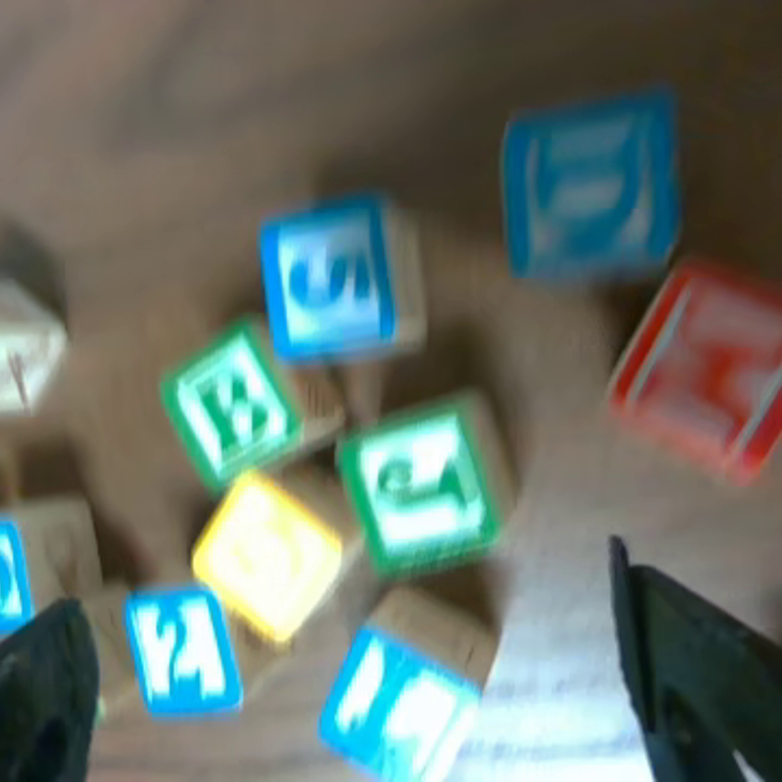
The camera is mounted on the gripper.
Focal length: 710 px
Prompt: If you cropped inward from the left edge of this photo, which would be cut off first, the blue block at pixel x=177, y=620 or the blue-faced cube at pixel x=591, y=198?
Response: The blue block

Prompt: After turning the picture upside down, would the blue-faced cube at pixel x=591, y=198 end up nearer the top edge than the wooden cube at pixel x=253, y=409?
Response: No

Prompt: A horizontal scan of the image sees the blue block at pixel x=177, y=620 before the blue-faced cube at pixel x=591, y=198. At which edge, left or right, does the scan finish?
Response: Right

